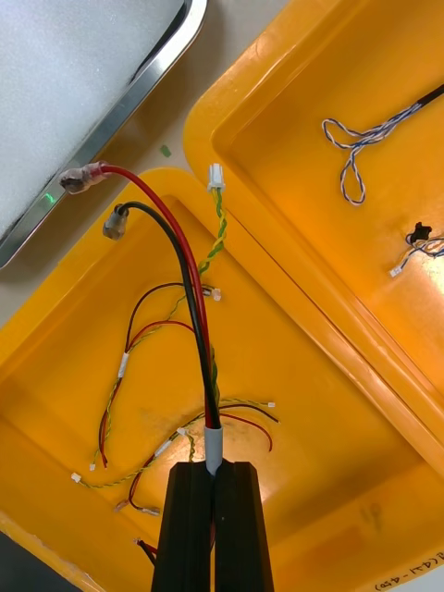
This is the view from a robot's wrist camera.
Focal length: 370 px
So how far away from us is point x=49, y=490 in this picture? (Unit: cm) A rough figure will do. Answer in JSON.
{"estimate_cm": 32}
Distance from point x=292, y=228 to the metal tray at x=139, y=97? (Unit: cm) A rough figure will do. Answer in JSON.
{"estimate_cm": 13}
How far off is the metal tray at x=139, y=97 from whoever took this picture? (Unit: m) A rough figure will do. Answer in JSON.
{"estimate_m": 0.21}
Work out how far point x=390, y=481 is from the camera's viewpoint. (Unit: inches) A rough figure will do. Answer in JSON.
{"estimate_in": 13}
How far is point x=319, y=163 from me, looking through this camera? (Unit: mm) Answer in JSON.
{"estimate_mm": 242}
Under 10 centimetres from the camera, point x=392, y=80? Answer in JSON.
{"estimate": false}
